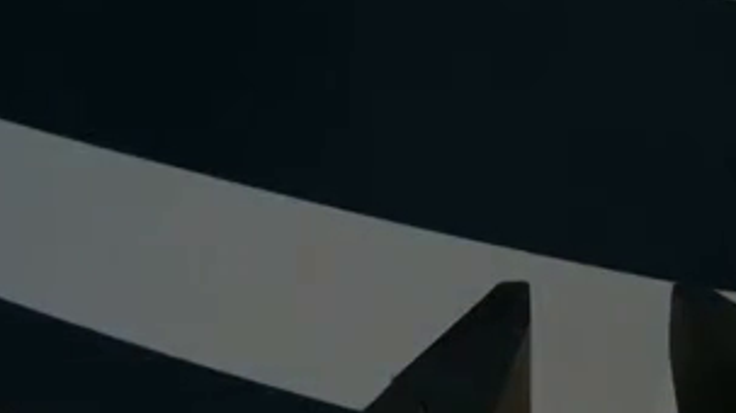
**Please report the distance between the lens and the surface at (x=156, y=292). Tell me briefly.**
Roughly 0.233 metres.

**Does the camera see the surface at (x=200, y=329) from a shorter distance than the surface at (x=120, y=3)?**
No.

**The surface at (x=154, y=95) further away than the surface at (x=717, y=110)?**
Yes.

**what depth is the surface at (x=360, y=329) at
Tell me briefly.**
Roughly 0.208 metres from the viewpoint.

